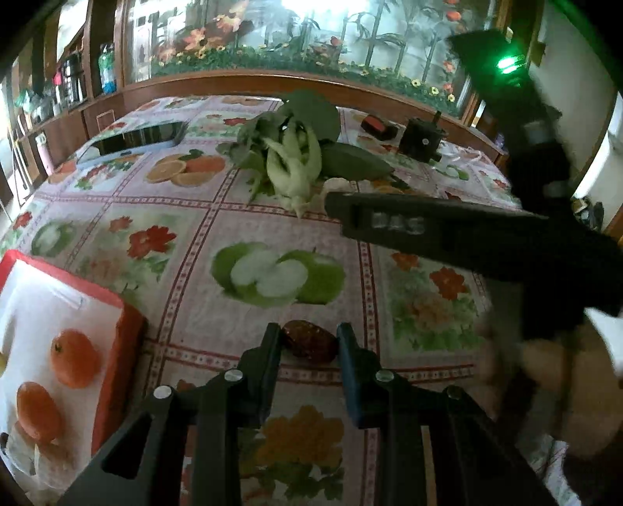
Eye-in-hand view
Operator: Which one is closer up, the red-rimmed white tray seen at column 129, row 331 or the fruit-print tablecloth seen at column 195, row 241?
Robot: the red-rimmed white tray
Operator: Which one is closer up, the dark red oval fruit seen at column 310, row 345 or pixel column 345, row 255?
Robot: the dark red oval fruit seen at column 310, row 345
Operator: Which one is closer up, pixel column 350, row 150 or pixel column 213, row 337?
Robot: pixel column 213, row 337
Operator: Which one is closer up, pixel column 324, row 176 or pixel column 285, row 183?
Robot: pixel column 285, row 183
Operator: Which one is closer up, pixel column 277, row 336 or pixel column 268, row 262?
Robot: pixel column 277, row 336
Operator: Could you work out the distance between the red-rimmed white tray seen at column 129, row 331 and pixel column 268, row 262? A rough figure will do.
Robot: 97 millimeters
